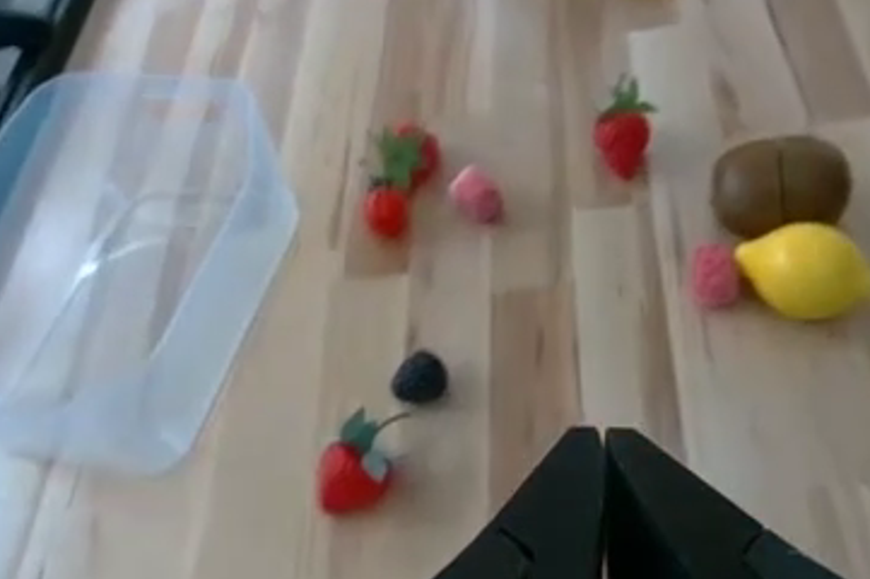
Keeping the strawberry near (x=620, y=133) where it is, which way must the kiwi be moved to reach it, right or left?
Left
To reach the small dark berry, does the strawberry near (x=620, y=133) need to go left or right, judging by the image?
Left
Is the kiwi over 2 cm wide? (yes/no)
Yes
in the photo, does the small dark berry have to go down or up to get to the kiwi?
Up
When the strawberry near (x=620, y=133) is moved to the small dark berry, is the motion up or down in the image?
Down
